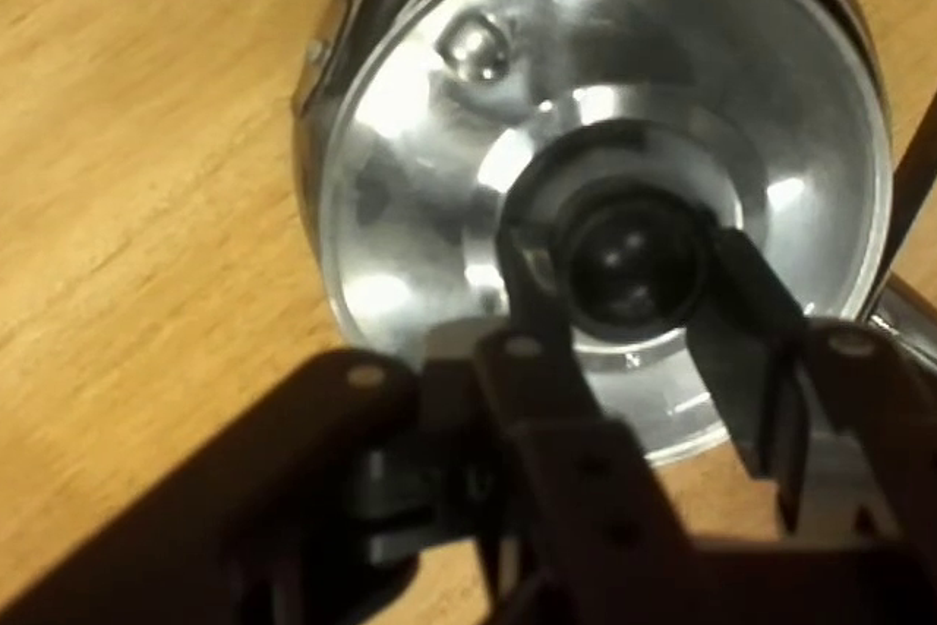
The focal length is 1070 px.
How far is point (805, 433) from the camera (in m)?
0.126
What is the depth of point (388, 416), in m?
0.114
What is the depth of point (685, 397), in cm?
17.8
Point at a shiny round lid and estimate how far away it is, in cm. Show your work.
Position in the image: (620, 56)
Edges: (323, 157), (881, 104)
Size in pixels = sqrt((881 - 323)^2 + (157 - 104)^2) = 561 px
Actual size: about 9.1 cm
Depth = focal length * actual size / size in pixels = 1070 * 9.1 / 561 = 17.4 cm
